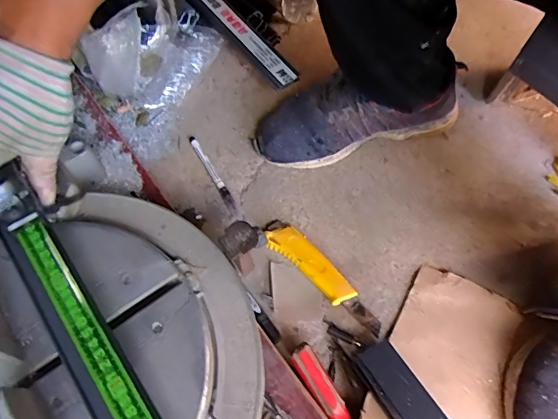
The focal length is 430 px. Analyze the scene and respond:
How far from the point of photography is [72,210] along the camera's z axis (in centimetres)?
44.4

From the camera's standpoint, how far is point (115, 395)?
318 mm

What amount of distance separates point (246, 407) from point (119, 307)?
0.144 m

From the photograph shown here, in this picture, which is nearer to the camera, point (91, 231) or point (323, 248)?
point (91, 231)

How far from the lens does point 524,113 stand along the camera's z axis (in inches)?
26.13

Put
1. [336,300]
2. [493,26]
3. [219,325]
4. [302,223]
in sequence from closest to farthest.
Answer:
[219,325]
[336,300]
[302,223]
[493,26]

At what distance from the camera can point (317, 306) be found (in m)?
0.504

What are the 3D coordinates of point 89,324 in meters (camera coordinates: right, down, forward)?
(-0.150, 0.091, 0.338)

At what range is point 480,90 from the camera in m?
0.681

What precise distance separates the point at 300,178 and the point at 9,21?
37.9 cm

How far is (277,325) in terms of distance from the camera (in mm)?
489

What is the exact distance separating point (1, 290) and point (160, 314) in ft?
0.488

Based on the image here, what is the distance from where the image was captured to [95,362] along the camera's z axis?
32.6 centimetres

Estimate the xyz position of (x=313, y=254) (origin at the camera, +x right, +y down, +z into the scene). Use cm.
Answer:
(4.1, 5.3, 52.1)

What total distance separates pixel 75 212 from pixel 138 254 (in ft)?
0.305

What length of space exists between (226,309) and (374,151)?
13.03 inches

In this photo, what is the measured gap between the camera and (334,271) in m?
0.511

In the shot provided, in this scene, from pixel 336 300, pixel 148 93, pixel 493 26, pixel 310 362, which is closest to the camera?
pixel 310 362

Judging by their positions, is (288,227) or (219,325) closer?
(219,325)

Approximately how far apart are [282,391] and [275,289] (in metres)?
0.114

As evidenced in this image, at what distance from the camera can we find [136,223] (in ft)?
1.479

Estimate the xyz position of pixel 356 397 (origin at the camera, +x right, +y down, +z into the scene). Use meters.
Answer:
(0.080, 0.194, 0.452)

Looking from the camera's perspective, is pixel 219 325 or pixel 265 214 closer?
pixel 219 325
